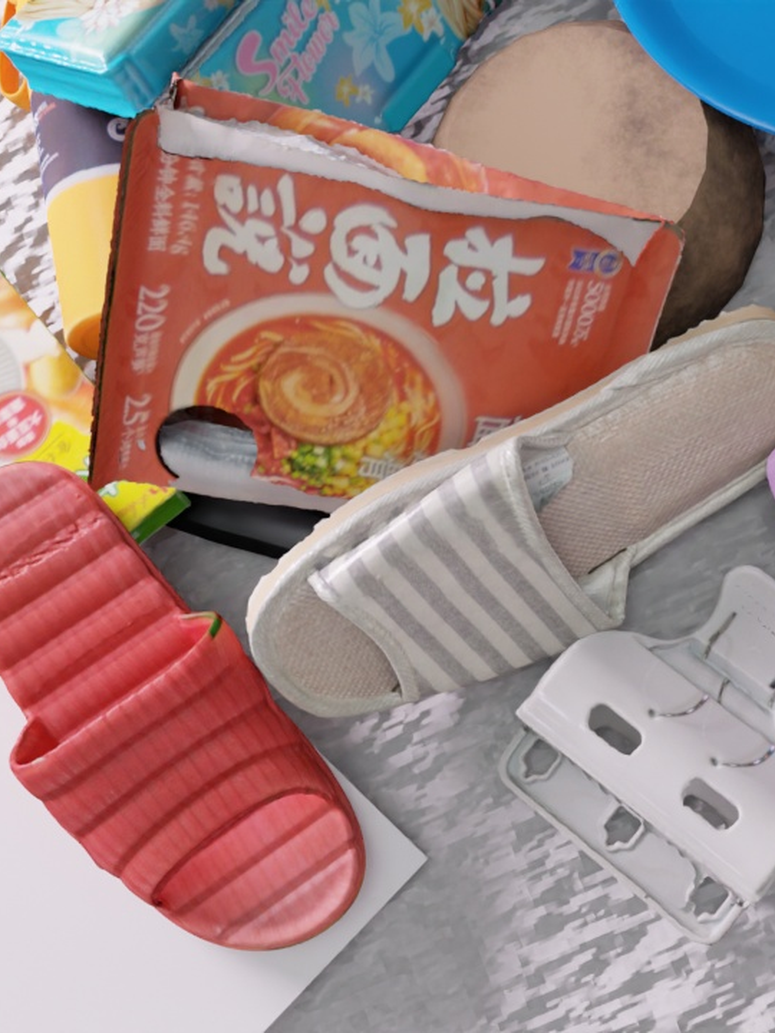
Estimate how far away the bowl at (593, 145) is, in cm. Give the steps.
Endpoints: (489, 56), (741, 287)
Physical size ≈ 15.6 cm
Size in the image = sqrt((741 - 489)^2 + (287 - 56)^2) = 342 px
Focal length ≈ 1320 px
Depth = focal length * physical size / size in the image = 1320 * 15.6 / 342 = 60.2 cm
